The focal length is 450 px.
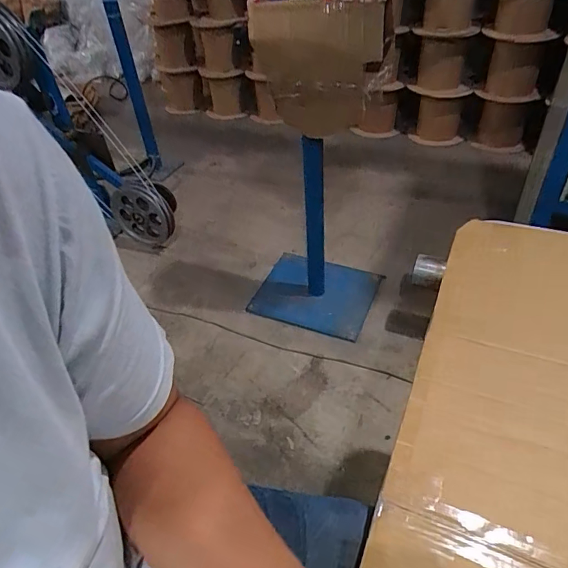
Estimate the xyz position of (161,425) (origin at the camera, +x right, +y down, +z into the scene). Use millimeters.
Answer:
(-98, 113, 356)

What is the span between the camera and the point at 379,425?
1342mm

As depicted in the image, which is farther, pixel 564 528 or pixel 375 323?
pixel 375 323

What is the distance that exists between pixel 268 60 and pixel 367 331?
3.107ft

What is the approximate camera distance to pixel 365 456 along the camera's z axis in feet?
4.20

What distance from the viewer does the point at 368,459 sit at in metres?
1.27

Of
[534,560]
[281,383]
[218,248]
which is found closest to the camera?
[534,560]

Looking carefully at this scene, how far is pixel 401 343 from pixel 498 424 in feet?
3.37

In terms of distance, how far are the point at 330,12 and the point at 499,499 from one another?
3.450 ft

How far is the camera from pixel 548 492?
0.50 m

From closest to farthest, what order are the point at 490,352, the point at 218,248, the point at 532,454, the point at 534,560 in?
1. the point at 534,560
2. the point at 532,454
3. the point at 490,352
4. the point at 218,248

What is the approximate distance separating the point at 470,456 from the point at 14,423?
493 mm

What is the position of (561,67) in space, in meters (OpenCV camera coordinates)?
(1.359, -1.062, 2.188)

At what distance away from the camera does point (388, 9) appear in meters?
0.99

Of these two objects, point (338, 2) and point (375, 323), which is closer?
point (338, 2)

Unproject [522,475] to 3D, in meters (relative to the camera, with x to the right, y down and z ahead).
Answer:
(0.274, 0.220, 0.513)

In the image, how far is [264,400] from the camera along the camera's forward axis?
57.15 inches

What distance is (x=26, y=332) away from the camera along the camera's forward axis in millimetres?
219

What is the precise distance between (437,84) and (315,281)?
4.587ft

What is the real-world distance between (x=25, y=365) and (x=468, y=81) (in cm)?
278.4

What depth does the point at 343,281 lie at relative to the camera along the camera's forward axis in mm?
1824

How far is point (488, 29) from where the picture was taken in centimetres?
224.5

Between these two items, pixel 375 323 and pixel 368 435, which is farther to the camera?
pixel 375 323
